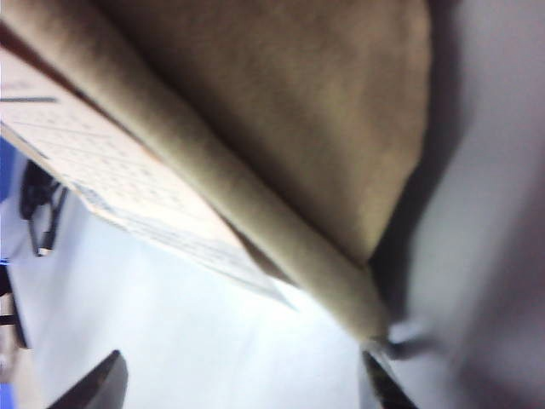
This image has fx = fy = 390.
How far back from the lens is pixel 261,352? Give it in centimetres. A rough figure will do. About 16 centimetres
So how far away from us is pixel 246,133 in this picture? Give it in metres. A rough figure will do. About 0.08 metres
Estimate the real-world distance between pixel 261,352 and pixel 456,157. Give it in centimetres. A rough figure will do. About 10 centimetres
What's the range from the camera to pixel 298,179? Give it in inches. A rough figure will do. About 3 inches
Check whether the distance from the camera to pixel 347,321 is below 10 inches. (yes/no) Yes
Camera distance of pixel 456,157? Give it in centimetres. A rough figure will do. About 12 centimetres
